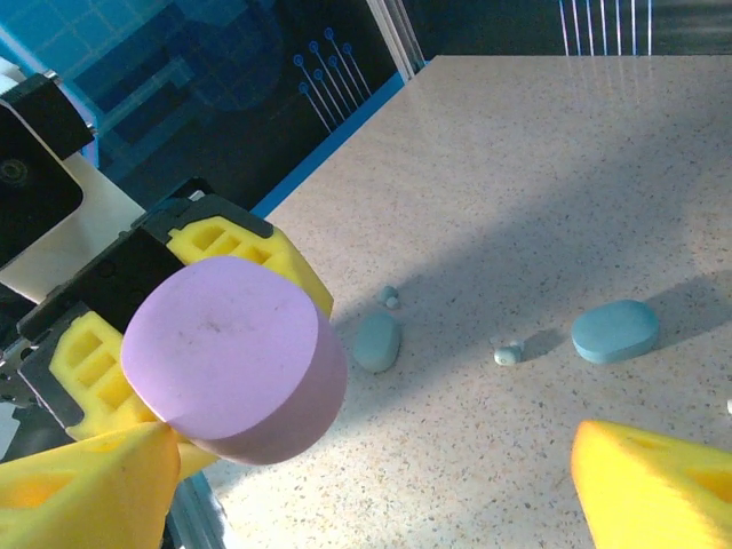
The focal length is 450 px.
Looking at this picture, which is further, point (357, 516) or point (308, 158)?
point (308, 158)

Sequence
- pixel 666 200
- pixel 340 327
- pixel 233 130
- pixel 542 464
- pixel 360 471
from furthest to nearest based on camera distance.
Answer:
pixel 233 130 → pixel 340 327 → pixel 666 200 → pixel 360 471 → pixel 542 464

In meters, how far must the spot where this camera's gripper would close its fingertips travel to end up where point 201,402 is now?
0.04

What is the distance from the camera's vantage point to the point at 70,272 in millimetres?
161

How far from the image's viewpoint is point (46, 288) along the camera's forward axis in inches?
6.21

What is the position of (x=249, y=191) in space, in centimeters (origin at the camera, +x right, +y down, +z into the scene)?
(-20.3, -15.1, 77.3)

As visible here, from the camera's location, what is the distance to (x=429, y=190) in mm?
575

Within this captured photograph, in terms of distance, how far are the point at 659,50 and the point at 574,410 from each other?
0.47m

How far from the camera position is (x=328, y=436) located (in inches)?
16.38

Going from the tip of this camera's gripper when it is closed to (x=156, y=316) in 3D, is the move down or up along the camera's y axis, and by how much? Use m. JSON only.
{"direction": "up", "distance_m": 0.026}

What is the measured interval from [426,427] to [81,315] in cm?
29.9

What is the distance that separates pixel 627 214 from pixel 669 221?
0.116 ft

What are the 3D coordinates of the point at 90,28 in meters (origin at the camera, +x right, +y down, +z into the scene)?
(-0.353, -0.321, 0.565)

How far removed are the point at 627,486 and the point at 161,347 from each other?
96 millimetres

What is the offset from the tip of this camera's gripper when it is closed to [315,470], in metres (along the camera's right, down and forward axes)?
(-0.048, 0.137, 0.307)

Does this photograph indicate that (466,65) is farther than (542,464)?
Yes

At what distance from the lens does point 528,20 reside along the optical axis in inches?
24.77

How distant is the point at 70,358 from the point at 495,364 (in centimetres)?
32.6

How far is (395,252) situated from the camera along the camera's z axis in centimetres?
53.3

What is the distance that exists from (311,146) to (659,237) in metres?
0.59

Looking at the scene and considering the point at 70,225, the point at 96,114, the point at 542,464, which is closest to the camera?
the point at 70,225

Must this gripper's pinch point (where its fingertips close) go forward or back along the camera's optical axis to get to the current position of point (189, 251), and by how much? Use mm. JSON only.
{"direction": "forward", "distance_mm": 55}

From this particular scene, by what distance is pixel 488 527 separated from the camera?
31.0 centimetres

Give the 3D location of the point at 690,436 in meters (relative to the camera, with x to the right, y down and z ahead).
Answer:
(0.211, 0.103, 0.290)

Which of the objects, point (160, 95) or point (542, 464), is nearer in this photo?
point (542, 464)

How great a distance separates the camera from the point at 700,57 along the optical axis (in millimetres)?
501

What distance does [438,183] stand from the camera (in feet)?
1.89
